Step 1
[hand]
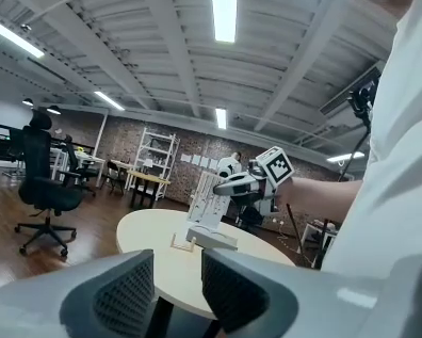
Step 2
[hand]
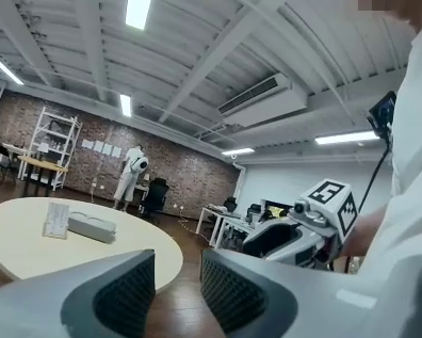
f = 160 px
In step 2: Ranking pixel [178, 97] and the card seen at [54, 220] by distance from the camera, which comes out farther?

pixel [178, 97]

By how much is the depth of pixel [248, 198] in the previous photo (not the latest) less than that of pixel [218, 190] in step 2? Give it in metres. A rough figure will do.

5.2 m

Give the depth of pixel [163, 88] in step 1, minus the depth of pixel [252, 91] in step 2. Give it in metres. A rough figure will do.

1.3 m

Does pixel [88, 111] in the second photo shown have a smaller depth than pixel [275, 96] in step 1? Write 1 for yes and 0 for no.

0

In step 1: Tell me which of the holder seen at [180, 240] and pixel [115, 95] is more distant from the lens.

pixel [115, 95]

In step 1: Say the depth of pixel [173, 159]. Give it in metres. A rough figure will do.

4.6 m

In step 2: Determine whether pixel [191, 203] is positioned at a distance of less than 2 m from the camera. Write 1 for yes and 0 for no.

0

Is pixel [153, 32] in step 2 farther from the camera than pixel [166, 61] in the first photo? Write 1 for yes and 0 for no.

0

